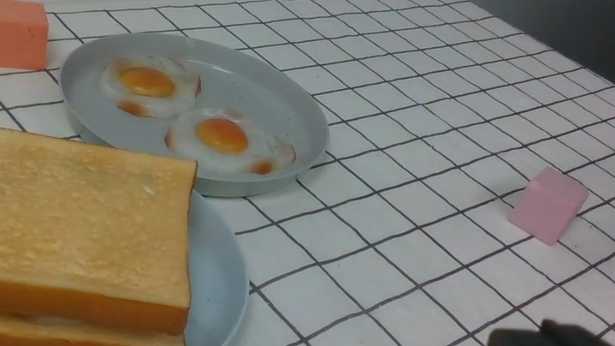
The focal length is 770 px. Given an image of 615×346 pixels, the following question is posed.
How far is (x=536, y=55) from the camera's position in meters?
1.00

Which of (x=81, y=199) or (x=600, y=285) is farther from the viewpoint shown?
(x=600, y=285)

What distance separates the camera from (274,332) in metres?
0.41

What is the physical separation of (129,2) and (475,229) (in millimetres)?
363

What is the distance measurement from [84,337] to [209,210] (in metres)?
0.14

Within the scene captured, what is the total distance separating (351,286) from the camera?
0.47 m

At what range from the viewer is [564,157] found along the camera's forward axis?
0.75 m

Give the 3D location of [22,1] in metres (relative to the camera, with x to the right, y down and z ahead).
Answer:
(-0.208, -0.126, 0.555)

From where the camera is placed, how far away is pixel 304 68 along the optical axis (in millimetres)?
740

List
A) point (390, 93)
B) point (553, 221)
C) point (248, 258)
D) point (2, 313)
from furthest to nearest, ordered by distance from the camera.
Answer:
point (390, 93) > point (553, 221) > point (248, 258) > point (2, 313)

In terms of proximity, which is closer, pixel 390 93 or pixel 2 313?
pixel 2 313

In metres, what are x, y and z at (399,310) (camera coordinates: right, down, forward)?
(0.055, 0.083, 0.469)

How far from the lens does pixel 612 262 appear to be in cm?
60.0

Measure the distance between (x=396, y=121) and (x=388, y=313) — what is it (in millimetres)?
278

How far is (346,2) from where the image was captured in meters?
0.95

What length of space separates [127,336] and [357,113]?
0.40 metres

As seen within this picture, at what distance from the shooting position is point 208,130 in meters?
0.56

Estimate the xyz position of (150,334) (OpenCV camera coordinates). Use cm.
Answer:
(-7.2, 7.4, 34.8)

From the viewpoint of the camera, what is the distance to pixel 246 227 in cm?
49.0

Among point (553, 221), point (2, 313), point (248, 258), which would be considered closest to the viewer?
point (2, 313)

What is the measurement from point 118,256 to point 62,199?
0.05 m

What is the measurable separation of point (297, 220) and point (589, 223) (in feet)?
0.86
